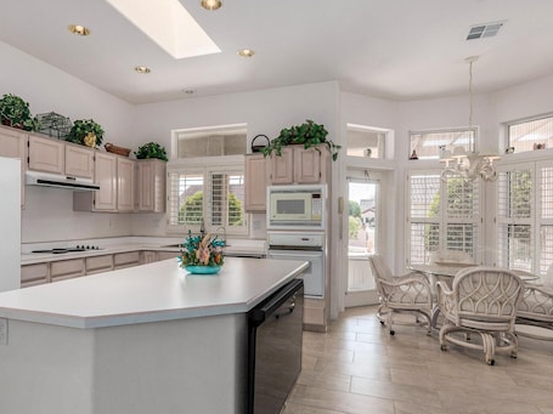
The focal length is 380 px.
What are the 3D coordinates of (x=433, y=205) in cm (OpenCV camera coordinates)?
(233, -1, 599)

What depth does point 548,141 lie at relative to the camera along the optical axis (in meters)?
5.42

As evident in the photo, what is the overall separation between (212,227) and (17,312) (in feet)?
13.7

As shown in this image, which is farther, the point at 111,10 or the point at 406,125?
the point at 406,125

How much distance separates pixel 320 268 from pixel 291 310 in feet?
6.92

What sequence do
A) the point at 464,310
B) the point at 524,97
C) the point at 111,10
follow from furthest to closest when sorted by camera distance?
the point at 524,97 → the point at 464,310 → the point at 111,10

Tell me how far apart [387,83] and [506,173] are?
7.10 feet

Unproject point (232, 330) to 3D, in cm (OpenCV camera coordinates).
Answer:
(-20, 57, 169)

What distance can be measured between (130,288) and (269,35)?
9.80ft

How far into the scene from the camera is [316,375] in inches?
129

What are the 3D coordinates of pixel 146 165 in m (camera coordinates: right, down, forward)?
(-1.98, -0.62, 5.52)

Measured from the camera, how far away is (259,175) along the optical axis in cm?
509

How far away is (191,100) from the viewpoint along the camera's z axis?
18.9ft

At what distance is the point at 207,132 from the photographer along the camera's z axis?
5879mm

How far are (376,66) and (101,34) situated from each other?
3.13 m

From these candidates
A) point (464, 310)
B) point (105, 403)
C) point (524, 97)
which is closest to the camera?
point (105, 403)

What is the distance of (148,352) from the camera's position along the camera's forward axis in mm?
1583

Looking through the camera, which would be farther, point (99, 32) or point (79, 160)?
point (79, 160)

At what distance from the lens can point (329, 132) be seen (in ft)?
17.0

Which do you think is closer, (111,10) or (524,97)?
(111,10)

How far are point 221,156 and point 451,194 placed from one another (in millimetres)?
3480

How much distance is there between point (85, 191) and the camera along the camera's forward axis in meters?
4.58

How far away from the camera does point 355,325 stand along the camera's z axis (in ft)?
15.9
